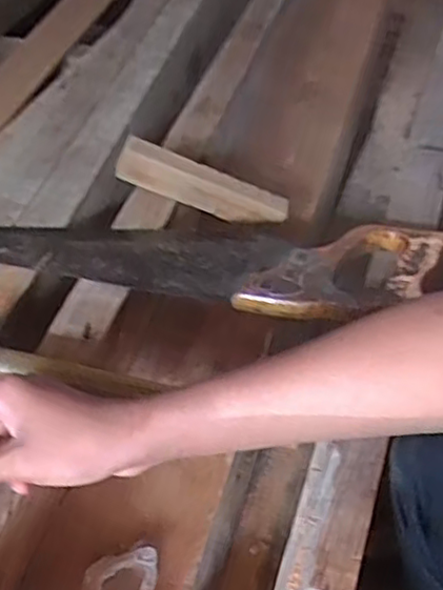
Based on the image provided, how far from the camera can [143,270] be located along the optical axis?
635 millimetres

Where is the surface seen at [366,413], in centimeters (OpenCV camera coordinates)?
(8.8, 7.4, 41.5)

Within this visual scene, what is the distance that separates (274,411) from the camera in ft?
1.360

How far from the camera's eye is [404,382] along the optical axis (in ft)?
1.313

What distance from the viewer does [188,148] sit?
79.6cm

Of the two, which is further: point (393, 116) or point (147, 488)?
point (393, 116)

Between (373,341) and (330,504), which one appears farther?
(330,504)

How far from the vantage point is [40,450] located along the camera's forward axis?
397 millimetres

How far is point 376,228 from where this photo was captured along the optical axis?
2.138ft

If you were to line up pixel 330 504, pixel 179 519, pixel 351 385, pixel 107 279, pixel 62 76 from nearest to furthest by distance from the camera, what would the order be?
pixel 351 385
pixel 330 504
pixel 179 519
pixel 107 279
pixel 62 76

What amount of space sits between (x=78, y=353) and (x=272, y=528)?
224 mm

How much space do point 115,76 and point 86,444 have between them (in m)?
0.623

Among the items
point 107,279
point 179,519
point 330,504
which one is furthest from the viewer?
point 107,279

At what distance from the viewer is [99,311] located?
603 millimetres

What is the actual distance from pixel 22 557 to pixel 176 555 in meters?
0.115

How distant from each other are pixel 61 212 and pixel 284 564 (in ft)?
1.429

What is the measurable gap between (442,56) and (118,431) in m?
0.906

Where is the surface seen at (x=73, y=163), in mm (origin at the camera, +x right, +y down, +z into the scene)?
(-167, -142, 782)

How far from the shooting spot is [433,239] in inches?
25.11

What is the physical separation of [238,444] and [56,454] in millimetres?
117

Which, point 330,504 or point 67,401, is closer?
point 67,401

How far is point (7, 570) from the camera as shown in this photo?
1.434ft

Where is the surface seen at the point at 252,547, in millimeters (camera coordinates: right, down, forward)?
(26, 208, 531)
